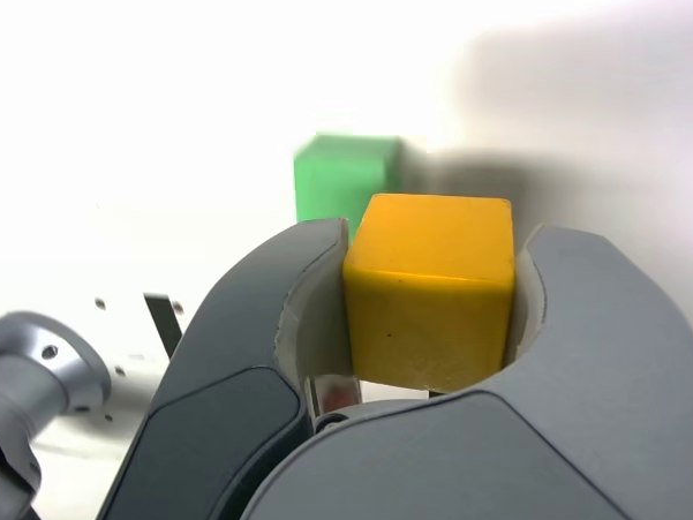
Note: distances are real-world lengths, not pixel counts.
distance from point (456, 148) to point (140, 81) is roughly 0.16 m
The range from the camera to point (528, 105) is 0.19 m.
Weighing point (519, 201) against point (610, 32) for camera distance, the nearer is point (610, 32).
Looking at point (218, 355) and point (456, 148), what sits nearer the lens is point (218, 355).
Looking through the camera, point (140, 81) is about 0.23 m away.
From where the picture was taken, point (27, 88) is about 0.25 m away.
